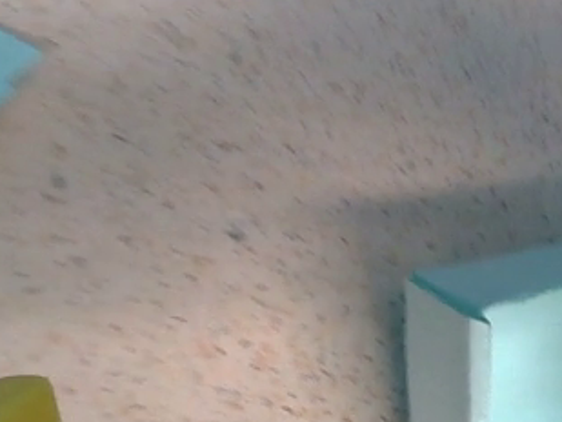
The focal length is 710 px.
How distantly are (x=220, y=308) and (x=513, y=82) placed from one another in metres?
0.182

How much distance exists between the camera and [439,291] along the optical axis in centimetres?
21.8

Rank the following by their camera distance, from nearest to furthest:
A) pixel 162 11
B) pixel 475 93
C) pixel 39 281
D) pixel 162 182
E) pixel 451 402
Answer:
pixel 451 402
pixel 39 281
pixel 162 182
pixel 162 11
pixel 475 93

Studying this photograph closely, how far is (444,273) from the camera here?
0.765 ft

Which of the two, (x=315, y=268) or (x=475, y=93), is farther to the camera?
(x=475, y=93)

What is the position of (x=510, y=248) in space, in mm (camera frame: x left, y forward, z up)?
(-99, 302, -16)

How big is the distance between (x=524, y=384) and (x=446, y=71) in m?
0.144

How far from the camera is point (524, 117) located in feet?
1.075

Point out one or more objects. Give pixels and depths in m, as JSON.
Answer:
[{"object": "box", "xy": [551, 395], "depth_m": 0.257}]

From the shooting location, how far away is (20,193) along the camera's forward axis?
0.794 ft

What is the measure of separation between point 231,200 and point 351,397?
8.4 cm

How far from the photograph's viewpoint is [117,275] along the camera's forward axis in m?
0.245

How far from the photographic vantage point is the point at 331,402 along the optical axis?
257 mm

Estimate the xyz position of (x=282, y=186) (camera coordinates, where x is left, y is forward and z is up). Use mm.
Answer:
(-1, 275, 10)

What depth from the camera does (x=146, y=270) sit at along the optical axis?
0.816 ft

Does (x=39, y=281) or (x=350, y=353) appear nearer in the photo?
(x=39, y=281)

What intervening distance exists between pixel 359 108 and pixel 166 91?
0.267 feet

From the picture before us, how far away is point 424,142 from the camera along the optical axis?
0.303m
